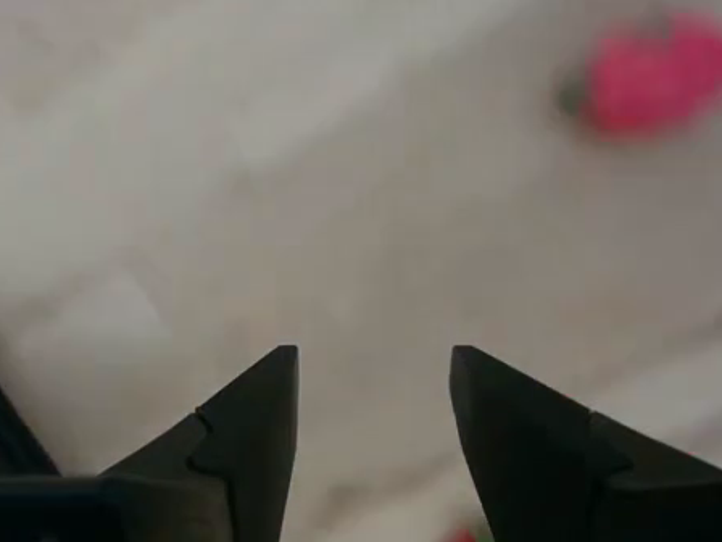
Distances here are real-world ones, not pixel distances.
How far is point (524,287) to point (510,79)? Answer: 10.4 cm.
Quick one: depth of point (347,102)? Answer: 26.8 cm.
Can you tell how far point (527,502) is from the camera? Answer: 7.6 cm.
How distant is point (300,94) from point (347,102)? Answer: 2.5 cm.
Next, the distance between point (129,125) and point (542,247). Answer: 22.9 cm.
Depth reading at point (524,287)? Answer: 27.7 cm.
